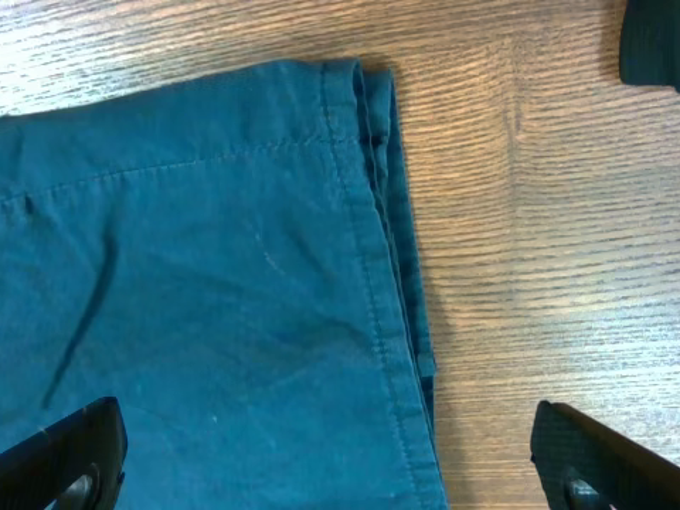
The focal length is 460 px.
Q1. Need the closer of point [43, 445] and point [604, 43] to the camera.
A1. point [43, 445]

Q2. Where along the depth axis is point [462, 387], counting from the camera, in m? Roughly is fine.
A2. 0.19

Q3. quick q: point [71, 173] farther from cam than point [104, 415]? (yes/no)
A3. Yes

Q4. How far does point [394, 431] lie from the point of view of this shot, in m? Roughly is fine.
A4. 0.20

